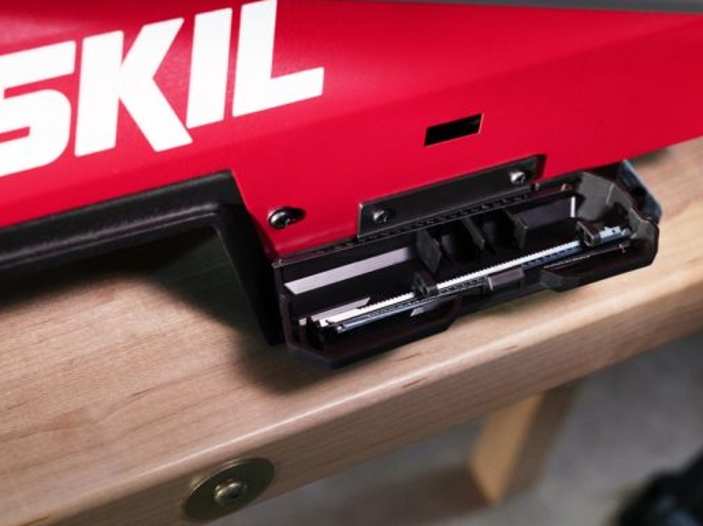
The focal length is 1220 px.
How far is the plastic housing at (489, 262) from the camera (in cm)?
44.4
